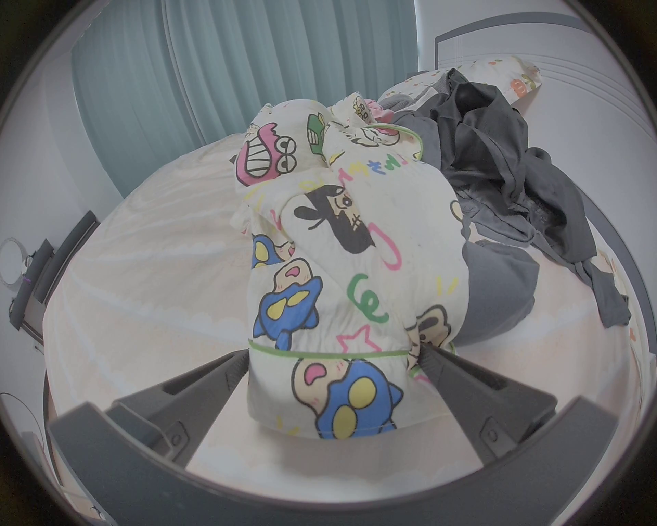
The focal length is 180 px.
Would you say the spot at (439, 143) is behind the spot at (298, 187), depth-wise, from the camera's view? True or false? True
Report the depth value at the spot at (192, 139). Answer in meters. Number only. 1.067
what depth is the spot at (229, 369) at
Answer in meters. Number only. 0.069
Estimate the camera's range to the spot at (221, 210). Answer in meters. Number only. 0.217
